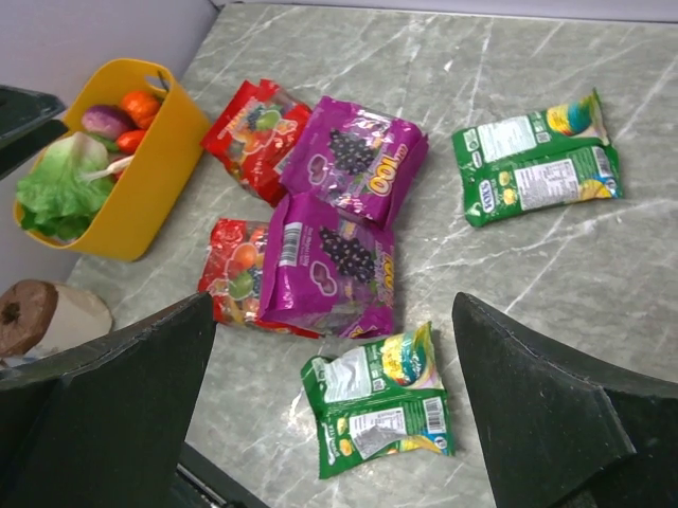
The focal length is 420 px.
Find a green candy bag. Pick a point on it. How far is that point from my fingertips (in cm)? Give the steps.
Where the fingertips would meet: pixel (332, 303), depth ≈ 14.9 cm
Green candy bag: pixel (377, 399), depth ≈ 44.3 cm
Ahead = object depth - fingertip depth = 44.3 - 14.9 = 29.4 cm
Right of the fingertips ≈ 3.7 cm
Down from the fingertips ≈ 13.9 cm
Straight-line distance = √(ahead² + right² + down²) = √(29.4² + 3.7² + 13.9²) = 32.7 cm
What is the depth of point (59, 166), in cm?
59.8
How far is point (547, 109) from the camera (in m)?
0.488
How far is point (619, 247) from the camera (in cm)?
43.4
